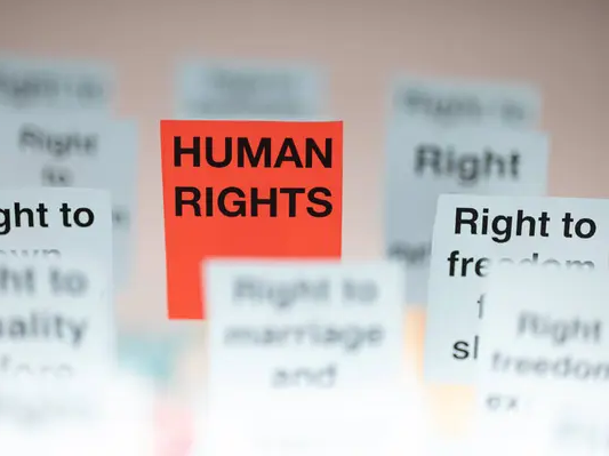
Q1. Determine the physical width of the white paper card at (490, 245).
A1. 0.075 meters.

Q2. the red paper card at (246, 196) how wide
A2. 0.083 meters.

